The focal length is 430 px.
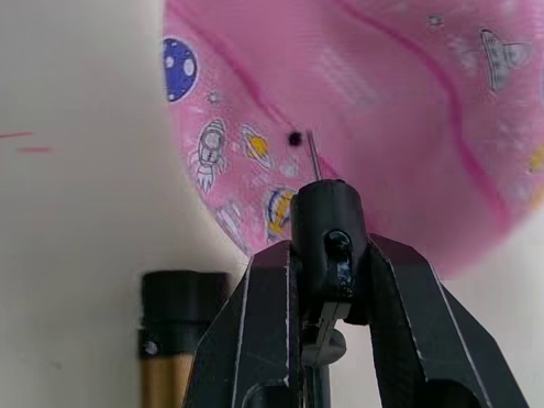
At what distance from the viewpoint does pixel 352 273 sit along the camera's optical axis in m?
0.085

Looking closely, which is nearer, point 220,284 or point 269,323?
point 269,323

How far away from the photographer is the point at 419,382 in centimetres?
5.8

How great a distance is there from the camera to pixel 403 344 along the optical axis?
2.54 inches

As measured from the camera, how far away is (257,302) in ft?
0.232

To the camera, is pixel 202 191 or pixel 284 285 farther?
pixel 202 191

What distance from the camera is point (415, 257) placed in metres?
0.082

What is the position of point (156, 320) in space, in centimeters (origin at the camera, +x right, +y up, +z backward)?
(-5.4, -5.4, -20.1)

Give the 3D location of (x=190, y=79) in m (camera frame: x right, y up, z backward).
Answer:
(-0.033, 0.050, -0.177)

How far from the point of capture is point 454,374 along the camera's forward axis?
58 mm

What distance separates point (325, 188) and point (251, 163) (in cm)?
8.1

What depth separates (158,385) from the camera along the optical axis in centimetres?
19.2

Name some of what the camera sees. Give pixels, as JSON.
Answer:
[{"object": "ball", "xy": [397, 96]}, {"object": "needle", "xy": [313, 158]}]

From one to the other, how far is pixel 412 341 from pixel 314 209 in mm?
42

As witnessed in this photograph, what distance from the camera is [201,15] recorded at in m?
0.168

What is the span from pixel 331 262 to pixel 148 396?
14.8 centimetres

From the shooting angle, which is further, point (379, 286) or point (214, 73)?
point (214, 73)

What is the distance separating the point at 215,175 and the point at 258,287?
10.9 cm
